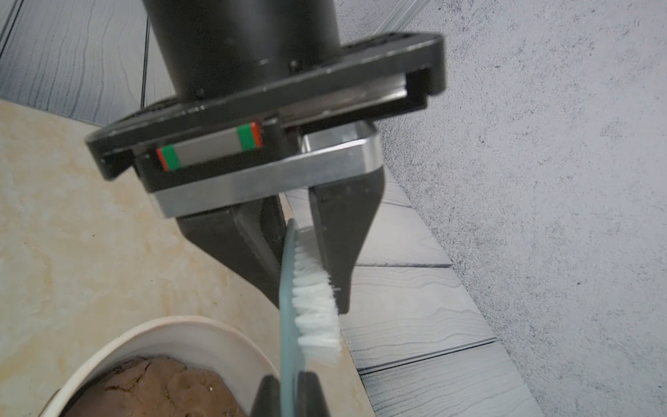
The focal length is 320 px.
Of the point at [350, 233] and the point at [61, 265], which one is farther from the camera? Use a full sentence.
Between the point at [61, 265] and the point at [350, 233], the one lying at greater depth is the point at [61, 265].
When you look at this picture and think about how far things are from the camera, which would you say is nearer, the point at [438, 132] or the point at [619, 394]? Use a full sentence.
In the depth comparison of the point at [438, 132] and the point at [619, 394], the closer one is the point at [619, 394].
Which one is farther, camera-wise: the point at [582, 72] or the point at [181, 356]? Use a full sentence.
Between the point at [582, 72] and the point at [181, 356], the more distant from the lens is the point at [582, 72].
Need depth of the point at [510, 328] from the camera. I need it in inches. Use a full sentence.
The point at [510, 328] lies at roughly 24.9 inches from the camera.
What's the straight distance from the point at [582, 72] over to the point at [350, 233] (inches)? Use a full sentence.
The actual distance between the point at [582, 72] and the point at [350, 233] is close to 25.3 inches.
